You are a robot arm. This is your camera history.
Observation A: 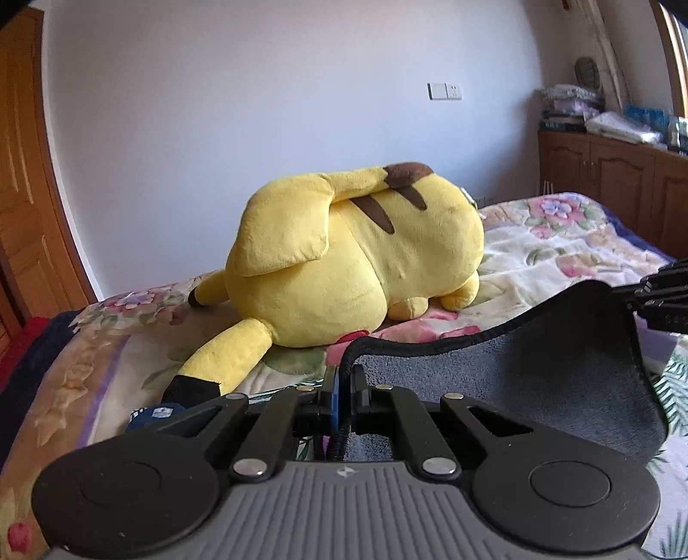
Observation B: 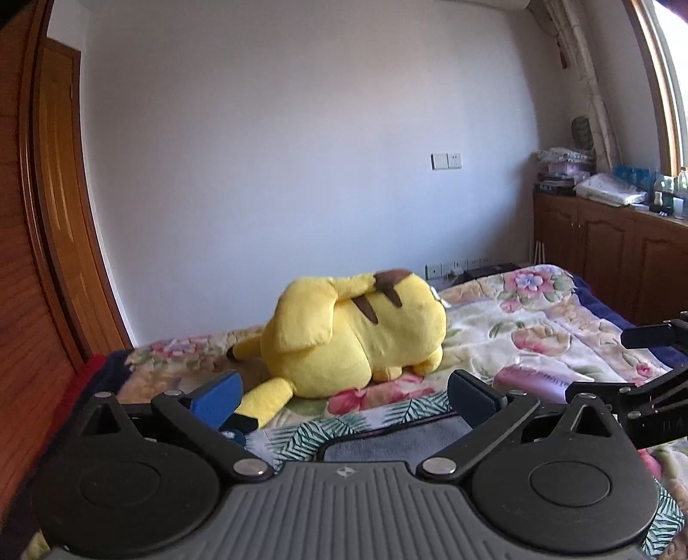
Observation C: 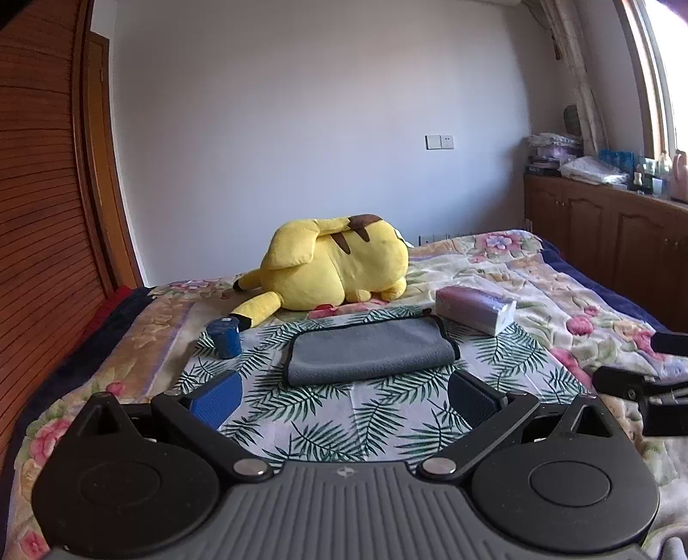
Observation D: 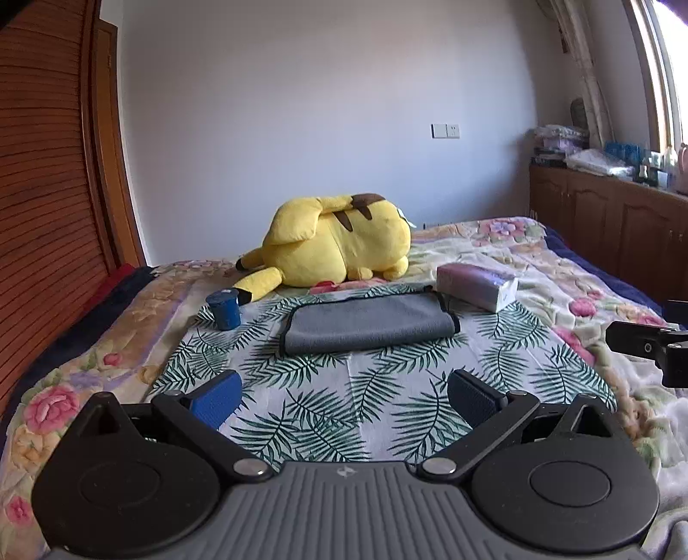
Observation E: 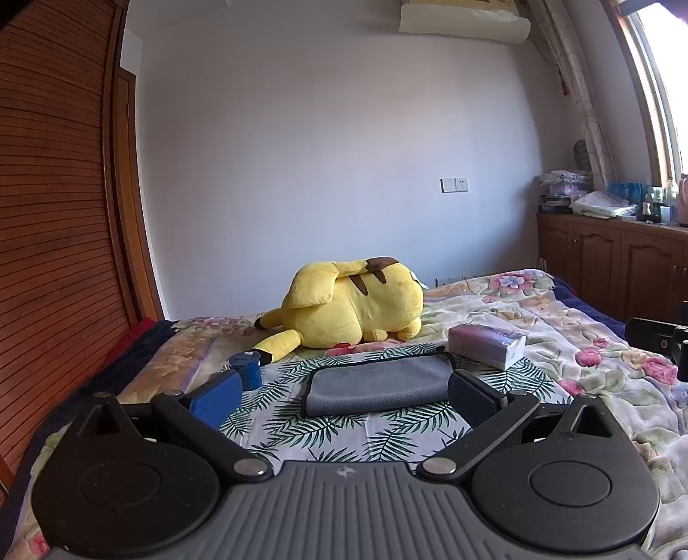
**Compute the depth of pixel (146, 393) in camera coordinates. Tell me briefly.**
Pixel (146, 393) lies at roughly 610 mm from the camera.

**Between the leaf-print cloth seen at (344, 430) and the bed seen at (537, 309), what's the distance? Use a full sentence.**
In the real scene, the leaf-print cloth seen at (344, 430) and the bed seen at (537, 309) are separated by 757 mm, point to point.

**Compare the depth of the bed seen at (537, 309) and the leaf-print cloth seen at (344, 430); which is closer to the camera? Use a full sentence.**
Measured from the camera, the closer of the bed seen at (537, 309) and the leaf-print cloth seen at (344, 430) is the leaf-print cloth.

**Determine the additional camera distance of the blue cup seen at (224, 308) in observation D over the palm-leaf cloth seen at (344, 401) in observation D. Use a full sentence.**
Along the optical axis, the blue cup seen at (224, 308) in observation D is offset behind the palm-leaf cloth seen at (344, 401) in observation D by 183 mm.

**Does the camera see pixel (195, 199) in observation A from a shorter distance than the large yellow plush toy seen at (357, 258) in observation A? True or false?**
False

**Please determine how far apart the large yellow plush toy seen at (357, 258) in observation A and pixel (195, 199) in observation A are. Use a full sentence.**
distance from the large yellow plush toy seen at (357, 258) in observation A to pixel (195, 199) in observation A is roughly 1191 mm

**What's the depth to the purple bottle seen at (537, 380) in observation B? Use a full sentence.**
The estimated depth of the purple bottle seen at (537, 380) in observation B from the camera is 452 mm.

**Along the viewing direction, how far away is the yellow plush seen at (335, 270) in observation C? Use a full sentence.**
The yellow plush seen at (335, 270) in observation C lies at roughly 810 mm from the camera.

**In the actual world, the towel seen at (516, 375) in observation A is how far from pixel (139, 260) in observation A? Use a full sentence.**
The Euclidean distance from the towel seen at (516, 375) in observation A to pixel (139, 260) in observation A measures 1655 mm.

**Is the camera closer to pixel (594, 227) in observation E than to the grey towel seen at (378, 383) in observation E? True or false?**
False

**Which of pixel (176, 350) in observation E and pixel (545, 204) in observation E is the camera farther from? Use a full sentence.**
Of pixel (176, 350) in observation E and pixel (545, 204) in observation E, the one with the larger depth is pixel (545, 204) in observation E.

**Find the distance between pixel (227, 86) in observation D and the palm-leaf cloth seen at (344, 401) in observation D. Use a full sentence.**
The direct distance between pixel (227, 86) in observation D and the palm-leaf cloth seen at (344, 401) in observation D works out to 1830 mm.

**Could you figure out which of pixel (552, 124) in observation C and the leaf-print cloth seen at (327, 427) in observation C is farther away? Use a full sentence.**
For pixel (552, 124) in observation C versus the leaf-print cloth seen at (327, 427) in observation C, the deeper object is pixel (552, 124) in observation C.

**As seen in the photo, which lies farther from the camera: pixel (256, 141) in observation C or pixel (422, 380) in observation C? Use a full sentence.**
Of pixel (256, 141) in observation C and pixel (422, 380) in observation C, the more distant from the viewpoint is pixel (256, 141) in observation C.

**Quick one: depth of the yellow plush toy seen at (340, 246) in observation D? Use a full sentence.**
Seen from the camera, the yellow plush toy seen at (340, 246) in observation D lies at a depth of 807 mm.

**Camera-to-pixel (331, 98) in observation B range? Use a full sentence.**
Pixel (331, 98) in observation B lies at roughly 1360 mm from the camera.

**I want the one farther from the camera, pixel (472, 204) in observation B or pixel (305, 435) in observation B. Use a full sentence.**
Of the pair pixel (472, 204) in observation B and pixel (305, 435) in observation B, the one farther out is pixel (472, 204) in observation B.

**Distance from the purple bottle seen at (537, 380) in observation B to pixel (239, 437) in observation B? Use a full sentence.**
Taking depth into account, pixel (239, 437) in observation B and the purple bottle seen at (537, 380) in observation B are 484 mm apart.

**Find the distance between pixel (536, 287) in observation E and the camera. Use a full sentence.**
The distance between the camera and pixel (536, 287) in observation E comes out to 1037 mm.

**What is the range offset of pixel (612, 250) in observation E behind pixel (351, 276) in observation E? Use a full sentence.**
Relative to pixel (351, 276) in observation E, pixel (612, 250) in observation E is further back by 272 mm.

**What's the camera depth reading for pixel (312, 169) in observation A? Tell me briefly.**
Pixel (312, 169) in observation A sits 1337 mm from the camera.

